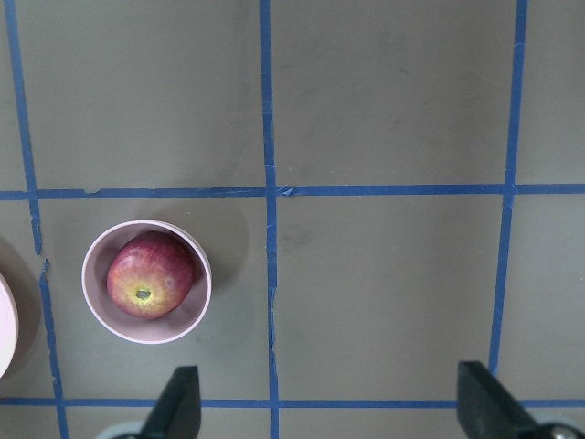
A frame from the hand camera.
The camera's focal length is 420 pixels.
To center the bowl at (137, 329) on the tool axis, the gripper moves 6.5 inches to the left and 2.8 inches down.
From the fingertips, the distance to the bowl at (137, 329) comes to 11.8 inches.
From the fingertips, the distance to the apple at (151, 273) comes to 9.9 inches.
